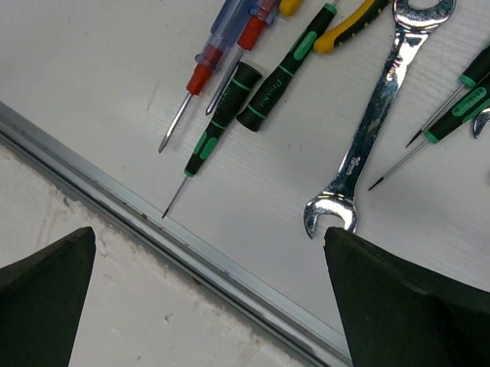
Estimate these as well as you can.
- To push the screwdriver @ (x=245, y=77) toward the wrench @ (x=417, y=23), should I put my hand on the right or left side of the screwdriver @ (x=245, y=77), as seen from the camera?
= left
- Suppose the screwdriver @ (x=245, y=77) leans over sideways onto the wrench @ (x=417, y=23). Which side of the screwdriver @ (x=245, y=77) should be propped, left or right, camera's view?
= right
